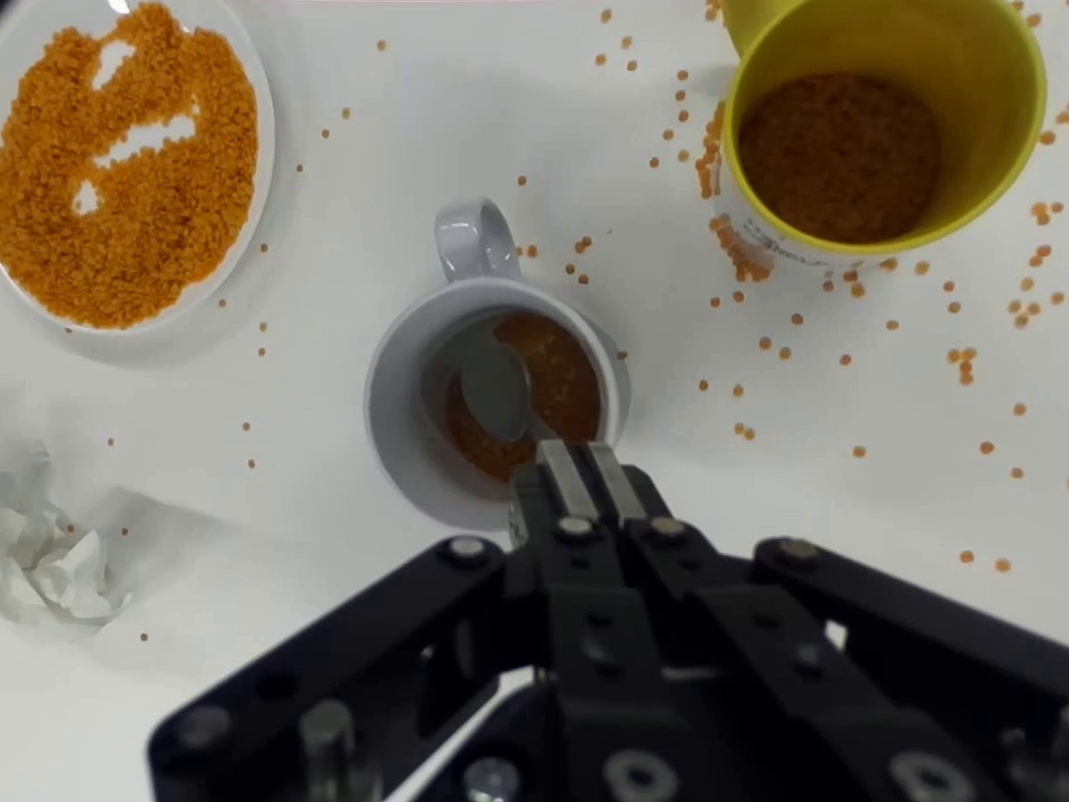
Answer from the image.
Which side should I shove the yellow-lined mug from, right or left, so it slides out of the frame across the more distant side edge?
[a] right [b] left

a

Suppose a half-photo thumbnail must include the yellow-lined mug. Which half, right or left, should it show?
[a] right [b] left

a

